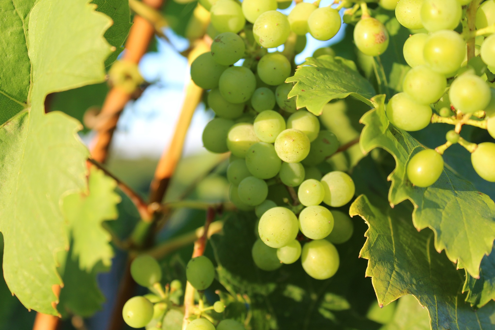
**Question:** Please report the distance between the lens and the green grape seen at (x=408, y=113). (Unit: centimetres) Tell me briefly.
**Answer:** About 16.9 cm.

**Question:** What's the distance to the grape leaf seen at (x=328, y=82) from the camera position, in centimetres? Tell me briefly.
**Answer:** Maybe 18.7 cm.

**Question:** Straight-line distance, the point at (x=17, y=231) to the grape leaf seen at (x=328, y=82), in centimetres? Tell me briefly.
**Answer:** 12.3 cm

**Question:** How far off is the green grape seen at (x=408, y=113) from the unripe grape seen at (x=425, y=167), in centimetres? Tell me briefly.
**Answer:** Approximately 1.9 cm.

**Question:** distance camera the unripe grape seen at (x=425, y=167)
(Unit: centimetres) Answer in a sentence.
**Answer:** The camera is 16.2 cm from the unripe grape seen at (x=425, y=167).

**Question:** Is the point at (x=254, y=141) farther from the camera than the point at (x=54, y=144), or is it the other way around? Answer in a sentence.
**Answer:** That would be the point at (x=254, y=141).

